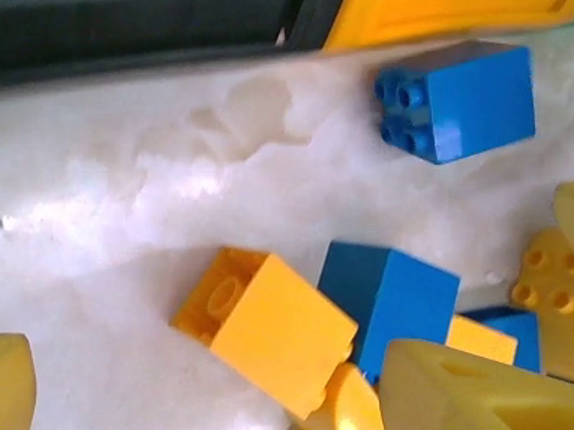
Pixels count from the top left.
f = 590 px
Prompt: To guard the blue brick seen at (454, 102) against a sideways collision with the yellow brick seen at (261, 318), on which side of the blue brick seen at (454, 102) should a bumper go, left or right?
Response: Left

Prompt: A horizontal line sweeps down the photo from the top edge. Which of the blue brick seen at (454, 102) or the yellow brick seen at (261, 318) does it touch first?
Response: The blue brick

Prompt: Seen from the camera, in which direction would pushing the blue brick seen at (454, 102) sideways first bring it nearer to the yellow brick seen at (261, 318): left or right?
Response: Left

